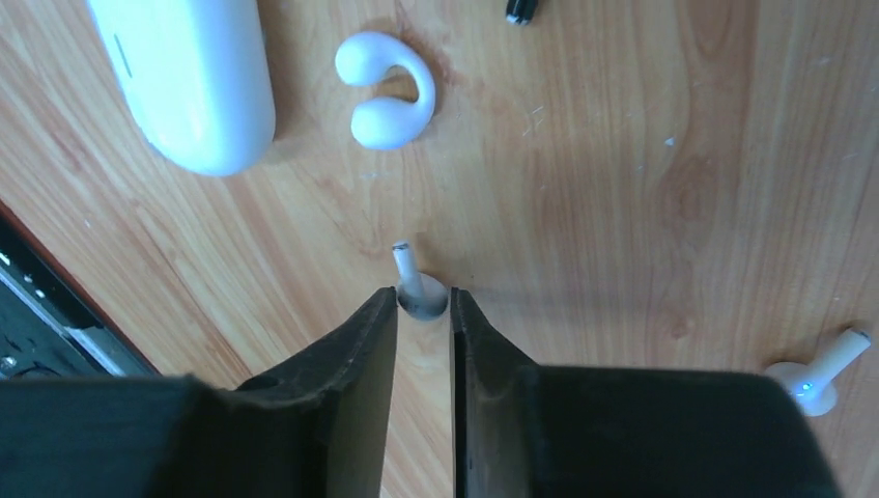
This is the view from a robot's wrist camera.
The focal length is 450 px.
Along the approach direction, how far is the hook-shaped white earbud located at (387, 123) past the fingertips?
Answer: 0.5 inches
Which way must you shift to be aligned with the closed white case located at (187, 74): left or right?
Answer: left
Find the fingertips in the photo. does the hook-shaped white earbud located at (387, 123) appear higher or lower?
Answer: higher
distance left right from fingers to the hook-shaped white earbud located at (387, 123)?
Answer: 0.2 inches to the left
